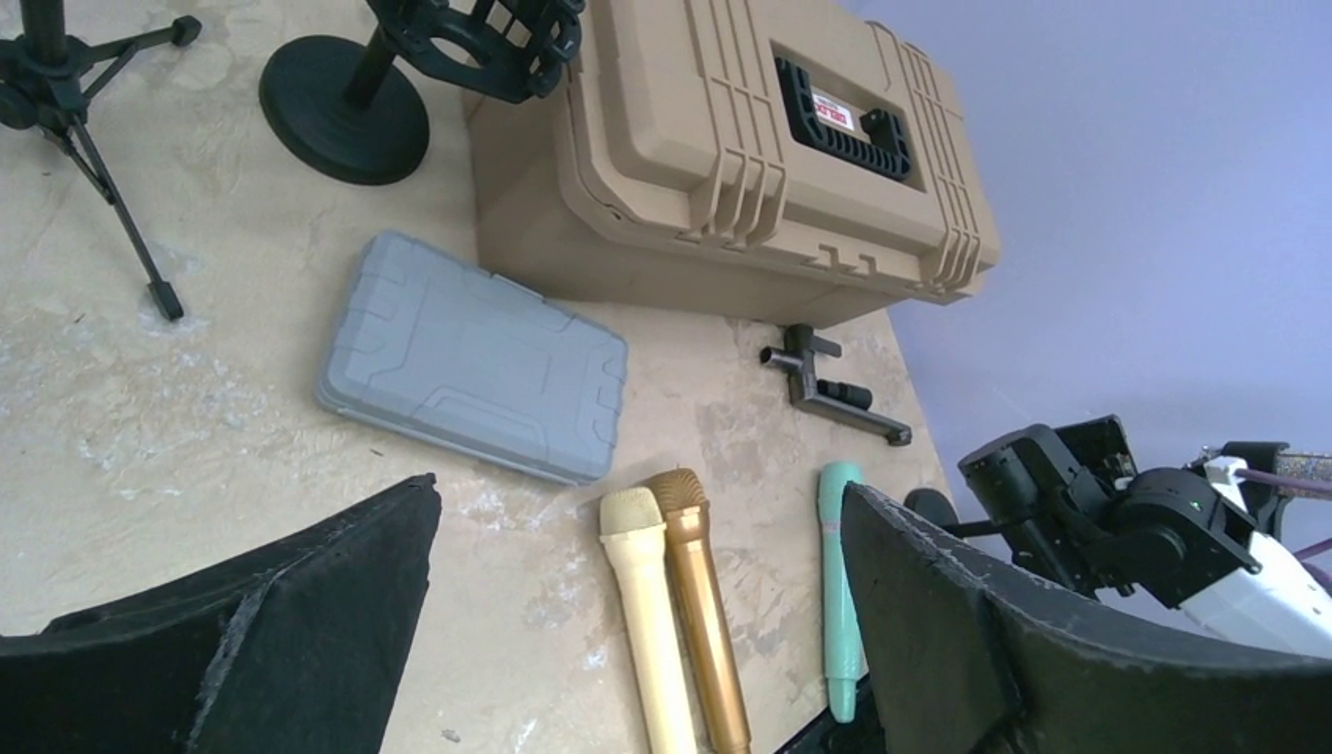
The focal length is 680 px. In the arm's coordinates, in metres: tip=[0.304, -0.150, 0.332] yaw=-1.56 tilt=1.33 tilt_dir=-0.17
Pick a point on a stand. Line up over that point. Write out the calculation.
Stand: at (47, 58)
Spot straight below the gripper: (312, 611)
Gap right in the image ≈ -0.177 m
Gap up in the image ≈ 0.223 m
Image right, in the arm's axes = (cos(yaw), sin(yaw)) = (cos(-1.56), sin(-1.56)) = (0.011, -1.000)
Image up, in the arm's axes = (-sin(yaw), cos(yaw)) = (1.000, 0.011)
Move = gap right · image right + gap up · image up = -0.177 · (0.011, -1.000) + 0.223 · (1.000, 0.011) = (0.221, 0.179) m
New position = tip + move = (0.304, -0.150) + (0.221, 0.179) = (0.525, 0.029) m
Length of the move = √(0.221² + 0.179²) = 0.284 m
Lined up before moving (within 0.02 m)? 0.284 ≥ 0.02, so no
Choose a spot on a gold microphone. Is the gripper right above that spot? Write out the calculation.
Gold microphone: at (677, 490)
Spot straight below the gripper: (312, 611)
Gap right in the image ≈ 0.227 m
Gap up in the image ≈ 0.101 m
Image right, in the arm's axes = (cos(yaw), sin(yaw)) = (cos(-1.56), sin(-1.56)) = (0.011, -1.000)
Image up, in the arm's axes = (-sin(yaw), cos(yaw)) = (1.000, 0.011)
Move = gap right · image right + gap up · image up = 0.227 · (0.011, -1.000) + 0.101 · (1.000, 0.011) = (0.103, -0.226) m
New position = tip + move = (0.304, -0.150) + (0.103, -0.226) = (0.407, -0.376) m
Length of the move = √(0.103² + (-0.226)²) = 0.248 m
Lined up (within 0.02 m)? 0.248 ≥ 0.02, so no
